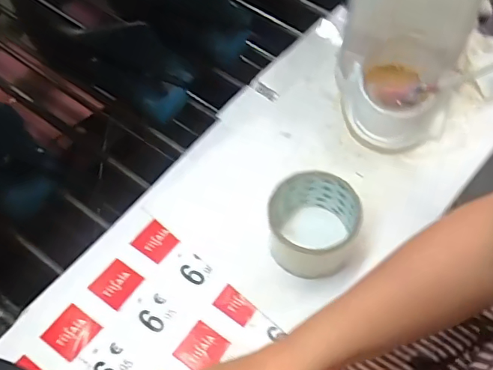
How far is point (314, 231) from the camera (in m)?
0.421
